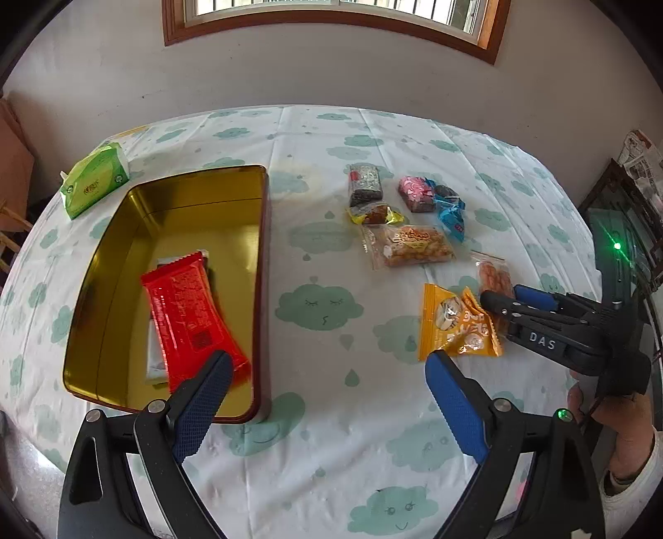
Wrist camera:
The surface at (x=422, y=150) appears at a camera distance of 15 in.
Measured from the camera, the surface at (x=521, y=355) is 8 in away.
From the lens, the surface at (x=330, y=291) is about 9 in away.
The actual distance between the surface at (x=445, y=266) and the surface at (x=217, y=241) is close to 10 in.
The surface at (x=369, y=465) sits 6 in from the camera.
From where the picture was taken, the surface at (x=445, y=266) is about 10 in away.
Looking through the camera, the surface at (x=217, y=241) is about 10 in away.
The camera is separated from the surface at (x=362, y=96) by 37 in.
